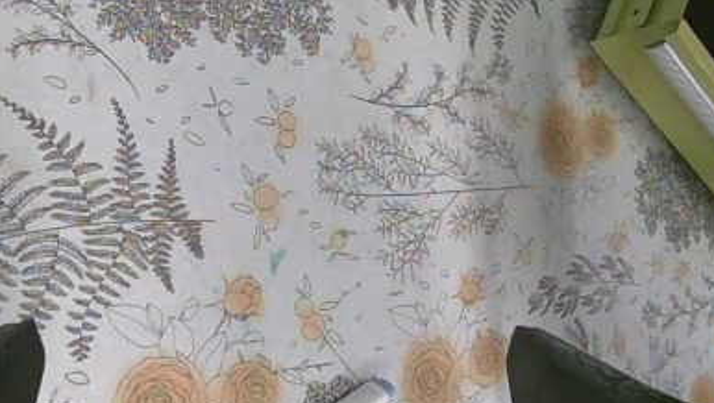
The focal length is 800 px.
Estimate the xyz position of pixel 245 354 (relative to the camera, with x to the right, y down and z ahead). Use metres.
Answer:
(-0.047, 0.064, 0.326)

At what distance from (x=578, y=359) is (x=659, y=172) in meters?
0.458

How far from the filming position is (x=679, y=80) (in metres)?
0.458

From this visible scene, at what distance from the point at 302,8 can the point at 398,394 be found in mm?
186

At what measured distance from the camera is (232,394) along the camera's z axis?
1.049 ft

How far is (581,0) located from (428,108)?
0.527 feet

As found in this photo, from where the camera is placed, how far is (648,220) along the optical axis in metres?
0.534

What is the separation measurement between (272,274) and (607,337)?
9.66 inches

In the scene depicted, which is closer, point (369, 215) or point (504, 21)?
point (369, 215)

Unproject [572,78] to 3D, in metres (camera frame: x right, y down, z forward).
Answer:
(0.128, -0.073, 0.497)

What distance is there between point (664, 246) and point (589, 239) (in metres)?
0.083

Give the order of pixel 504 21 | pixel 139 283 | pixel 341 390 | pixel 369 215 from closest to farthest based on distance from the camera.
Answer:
pixel 139 283 → pixel 341 390 → pixel 369 215 → pixel 504 21

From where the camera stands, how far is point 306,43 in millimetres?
367

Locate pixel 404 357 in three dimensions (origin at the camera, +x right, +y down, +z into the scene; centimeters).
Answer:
(2.2, 7.5, 38.3)

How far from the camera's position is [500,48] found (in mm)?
456

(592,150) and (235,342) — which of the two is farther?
(592,150)

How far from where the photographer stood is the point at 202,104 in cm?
32.7

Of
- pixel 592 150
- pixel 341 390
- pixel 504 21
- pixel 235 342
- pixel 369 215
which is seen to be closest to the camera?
pixel 235 342

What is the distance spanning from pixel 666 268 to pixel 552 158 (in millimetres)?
132

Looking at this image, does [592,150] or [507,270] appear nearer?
[507,270]

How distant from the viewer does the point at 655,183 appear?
544 millimetres

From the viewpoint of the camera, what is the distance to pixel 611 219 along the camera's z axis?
50.6 centimetres

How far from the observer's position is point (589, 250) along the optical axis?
19.20 inches
